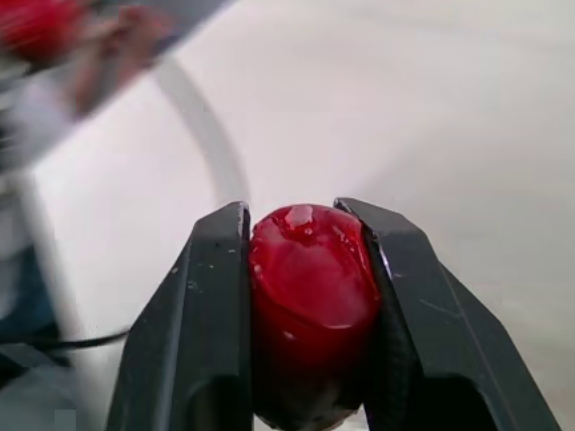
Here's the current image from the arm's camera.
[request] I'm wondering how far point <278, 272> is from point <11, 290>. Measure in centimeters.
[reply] 31.3
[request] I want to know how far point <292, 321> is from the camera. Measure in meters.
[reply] 0.067
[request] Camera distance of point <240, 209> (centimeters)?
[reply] 8.3
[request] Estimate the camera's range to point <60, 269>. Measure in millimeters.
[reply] 481
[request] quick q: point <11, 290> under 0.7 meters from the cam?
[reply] Yes.
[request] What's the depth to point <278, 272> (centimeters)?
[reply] 7.0
